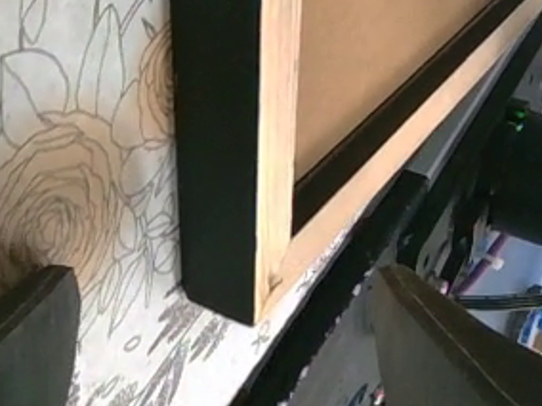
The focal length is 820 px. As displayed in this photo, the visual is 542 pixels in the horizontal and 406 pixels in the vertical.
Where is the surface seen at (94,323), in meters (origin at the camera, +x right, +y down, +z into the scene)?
(-0.036, 0.024, 0.165)

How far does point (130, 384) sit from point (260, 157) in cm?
6.3

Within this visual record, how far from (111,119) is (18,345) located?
0.179 feet

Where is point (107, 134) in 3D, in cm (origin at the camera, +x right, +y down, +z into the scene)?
(-3.0, -1.3, 15.0)

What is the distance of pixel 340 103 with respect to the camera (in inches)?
8.36

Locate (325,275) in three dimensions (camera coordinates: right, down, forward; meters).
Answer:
(0.019, 0.025, 0.291)

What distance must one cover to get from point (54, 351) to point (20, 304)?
0.016m

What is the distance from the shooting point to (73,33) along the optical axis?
5.24 inches

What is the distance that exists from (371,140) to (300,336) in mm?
90

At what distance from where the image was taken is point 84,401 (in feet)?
0.562

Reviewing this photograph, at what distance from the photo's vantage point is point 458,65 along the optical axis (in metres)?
0.272

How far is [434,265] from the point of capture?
1.218 feet

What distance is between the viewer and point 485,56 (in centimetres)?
29.8

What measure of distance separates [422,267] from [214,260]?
0.625 ft

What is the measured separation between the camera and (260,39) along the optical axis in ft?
0.486

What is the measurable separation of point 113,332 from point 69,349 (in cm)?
3.2

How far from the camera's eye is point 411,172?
33.9 cm

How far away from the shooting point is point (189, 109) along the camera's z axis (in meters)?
0.163
